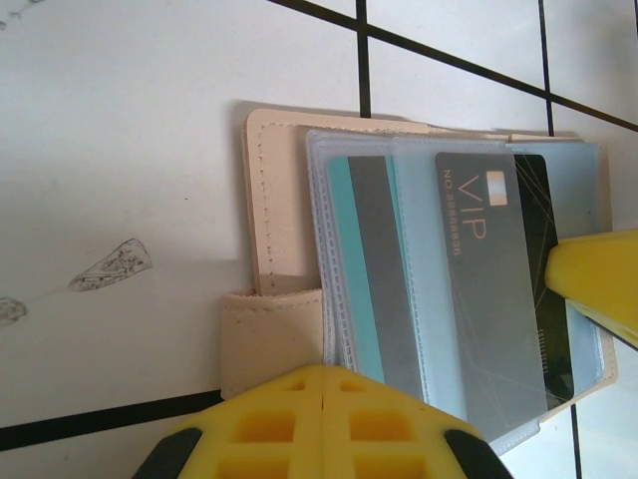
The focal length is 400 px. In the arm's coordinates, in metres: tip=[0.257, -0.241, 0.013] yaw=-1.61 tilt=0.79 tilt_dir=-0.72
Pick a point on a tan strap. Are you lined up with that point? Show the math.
Tan strap: at (269, 339)
Spot straight below the gripper: (310, 381)
Error right in the image ≈ -0.016 m
Error up in the image ≈ 0.011 m
Image right, in the arm's axes = (cos(yaw), sin(yaw)) = (cos(-1.61), sin(-1.61)) = (-0.039, -0.999)
Image up, in the arm's axes = (-sin(yaw), cos(yaw)) = (0.999, -0.039)
Move = error right × image right + error up × image up = -0.016 × (-0.039, -0.999) + 0.011 × (0.999, -0.039) = (0.012, 0.016) m
Target = tip + move = (0.257, -0.241) + (0.012, 0.016) = (0.269, -0.225) m
Distance to move = √(0.012² + 0.016²) = 0.02000 m
Lined up (within 0.02 m)? 0.02000 ≥ 0.02, so no
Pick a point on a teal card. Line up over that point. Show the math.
Teal card: at (360, 269)
Spot straight below the gripper: (310, 381)
Error right in the image ≈ 0.006 m
Error up in the image ≈ 0.027 m
Image right, in the arm's axes = (cos(yaw), sin(yaw)) = (cos(-1.61), sin(-1.61)) = (-0.039, -0.999)
Image up, in the arm's axes = (-sin(yaw), cos(yaw)) = (0.999, -0.039)
Move = error right × image right + error up × image up = 0.006 × (-0.039, -0.999) + 0.027 × (0.999, -0.039) = (0.027, -0.007) m
Target = tip + move = (0.257, -0.241) + (0.027, -0.007) = (0.284, -0.248) m
Distance to move = √(0.027² + (-0.007)²) = 0.028 m
Lined up already (within 0.02 m)? 0.028 ≥ 0.02, so no
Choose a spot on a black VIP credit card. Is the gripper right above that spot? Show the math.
Black VIP credit card: at (488, 279)
Spot straight below the gripper: (310, 381)
Error right in the image ≈ 0.054 m
Error up in the image ≈ 0.025 m
Image right, in the arm's axes = (cos(yaw), sin(yaw)) = (cos(-1.61), sin(-1.61)) = (-0.039, -0.999)
Image up, in the arm's axes = (-sin(yaw), cos(yaw)) = (0.999, -0.039)
Move = error right × image right + error up × image up = 0.054 × (-0.039, -0.999) + 0.025 × (0.999, -0.039) = (0.023, -0.055) m
Target = tip + move = (0.257, -0.241) + (0.023, -0.055) = (0.280, -0.296) m
Distance to move = √(0.023² + (-0.055)²) = 0.060 m
Lined up (within 0.02 m)? 0.060 ≥ 0.02, so no
